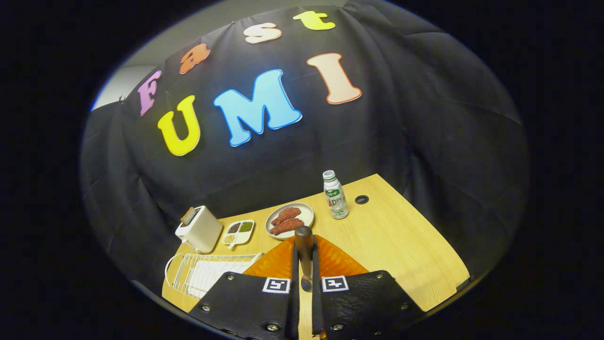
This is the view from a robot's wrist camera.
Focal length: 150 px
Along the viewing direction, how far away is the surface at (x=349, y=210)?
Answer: 538 millimeters.
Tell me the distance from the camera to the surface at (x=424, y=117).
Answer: 483 millimeters.
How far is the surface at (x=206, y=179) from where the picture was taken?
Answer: 669 millimeters.
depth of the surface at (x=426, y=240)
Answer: 284 millimeters.
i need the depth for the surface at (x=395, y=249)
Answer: 313 millimeters.
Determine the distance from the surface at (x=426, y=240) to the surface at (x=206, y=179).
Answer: 927 millimeters.
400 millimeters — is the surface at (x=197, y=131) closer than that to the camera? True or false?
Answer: False.
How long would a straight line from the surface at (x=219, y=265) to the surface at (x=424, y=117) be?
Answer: 1085 millimeters.
